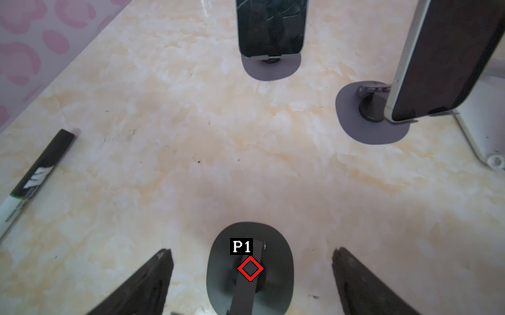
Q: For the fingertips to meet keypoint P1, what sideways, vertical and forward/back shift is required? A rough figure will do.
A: 0 inches to the left, 2 inches down, 1 inch forward
